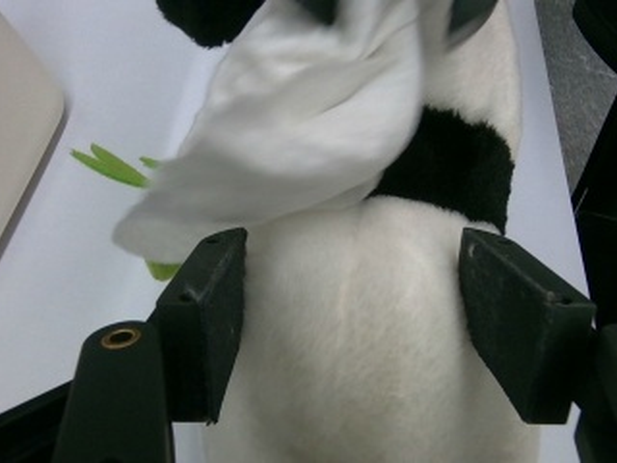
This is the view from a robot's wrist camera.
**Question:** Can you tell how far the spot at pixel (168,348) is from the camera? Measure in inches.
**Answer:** About 2.7 inches.

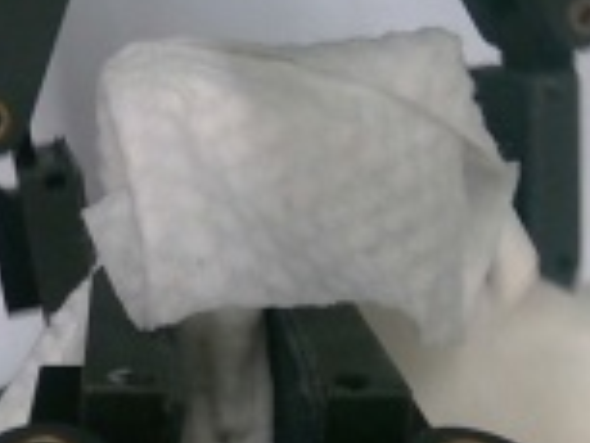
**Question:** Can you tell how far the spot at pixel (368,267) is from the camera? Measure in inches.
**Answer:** About 3.4 inches.

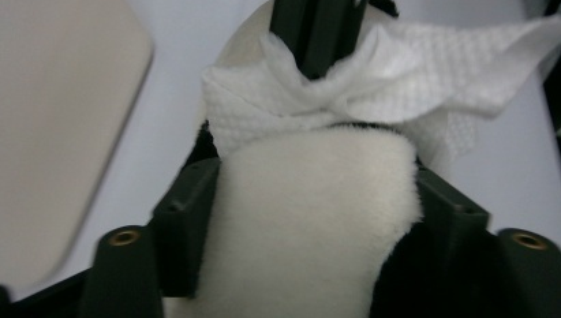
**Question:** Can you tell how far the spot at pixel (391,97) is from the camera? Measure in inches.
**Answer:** About 3.8 inches.

